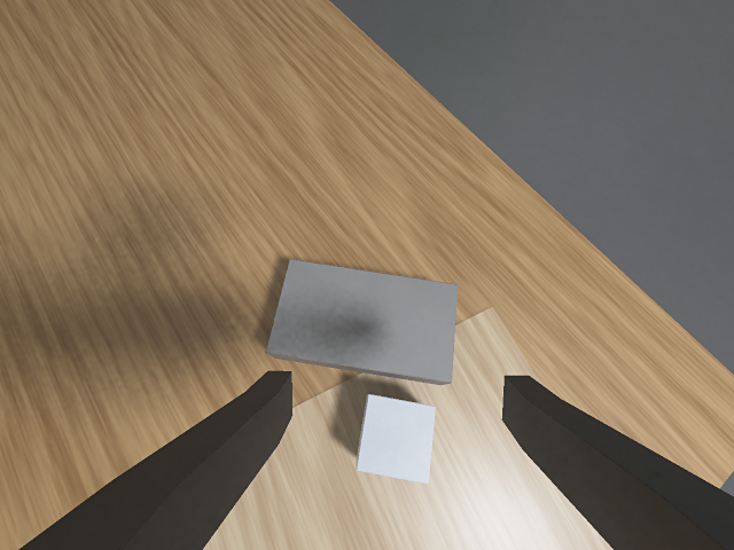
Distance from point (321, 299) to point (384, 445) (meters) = 0.108
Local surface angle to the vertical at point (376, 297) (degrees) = 90
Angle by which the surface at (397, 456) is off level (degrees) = 0
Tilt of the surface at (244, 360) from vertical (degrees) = 90
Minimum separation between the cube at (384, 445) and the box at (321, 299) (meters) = 0.016
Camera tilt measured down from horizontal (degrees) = 69
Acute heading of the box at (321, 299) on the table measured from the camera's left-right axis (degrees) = 9
